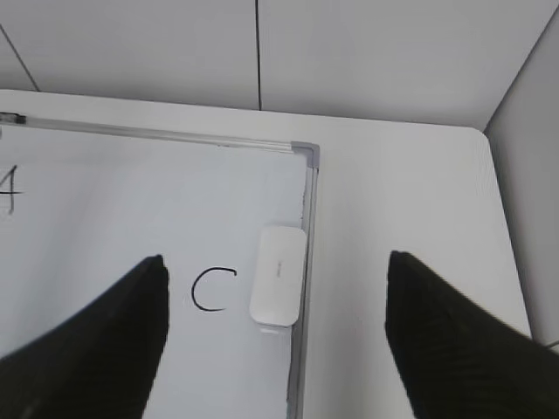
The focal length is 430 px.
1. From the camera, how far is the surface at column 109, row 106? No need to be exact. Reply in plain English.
The camera is 765 mm from the surface at column 109, row 106.
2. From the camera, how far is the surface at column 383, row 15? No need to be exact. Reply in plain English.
The camera is 605 mm from the surface at column 383, row 15.
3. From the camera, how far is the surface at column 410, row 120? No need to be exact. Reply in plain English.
The camera is 773 mm from the surface at column 410, row 120.
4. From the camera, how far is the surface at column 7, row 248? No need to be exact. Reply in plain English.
The camera is 608 mm from the surface at column 7, row 248.
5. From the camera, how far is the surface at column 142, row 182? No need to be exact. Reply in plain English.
The camera is 667 mm from the surface at column 142, row 182.
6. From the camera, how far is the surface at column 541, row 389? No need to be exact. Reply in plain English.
The camera is 62 mm from the surface at column 541, row 389.
